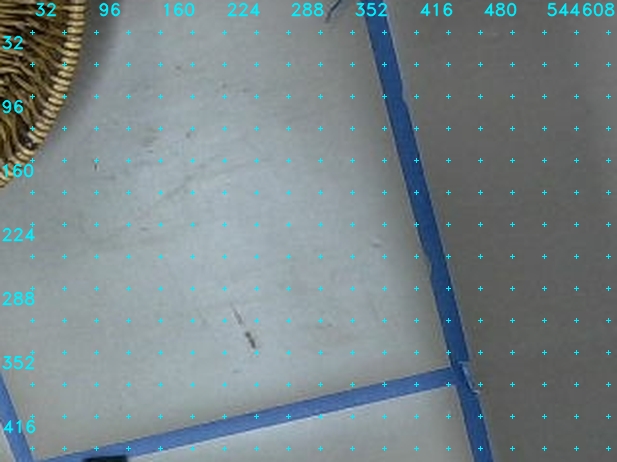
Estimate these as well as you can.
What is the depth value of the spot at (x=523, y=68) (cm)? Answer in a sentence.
Its depth is about 41.4cm.

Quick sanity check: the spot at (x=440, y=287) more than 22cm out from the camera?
yes

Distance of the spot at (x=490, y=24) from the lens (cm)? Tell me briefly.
40.9cm.

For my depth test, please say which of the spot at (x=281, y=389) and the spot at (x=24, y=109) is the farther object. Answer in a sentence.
The spot at (x=281, y=389) is more distant.

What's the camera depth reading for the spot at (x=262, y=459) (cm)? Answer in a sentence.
The depth is 48.0cm.

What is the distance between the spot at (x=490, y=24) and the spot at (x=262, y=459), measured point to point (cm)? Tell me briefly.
~25.2cm

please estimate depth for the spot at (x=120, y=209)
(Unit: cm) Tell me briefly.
44.2cm from the camera.

